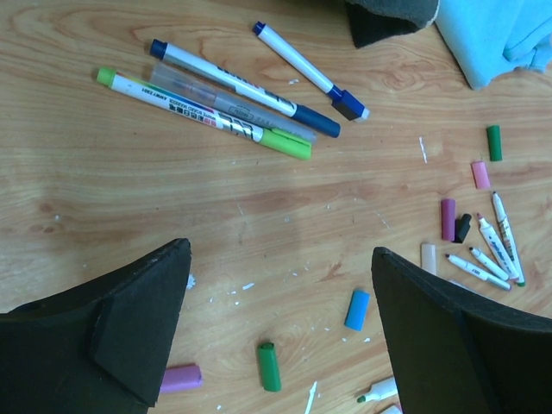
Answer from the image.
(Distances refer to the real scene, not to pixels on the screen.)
Prompt: Straight-line distance, pixel (x=38, y=109) to pixel (x=335, y=61)?
Response: ~20.9 centimeters.

Prompt: Straight-line distance, pixel (x=203, y=399) to pixel (x=159, y=321)?
Response: ~12.6 centimeters.

Prompt: Straight-line distance, pixel (x=338, y=268) to pixel (x=95, y=138)?
Response: ~19.2 centimeters.

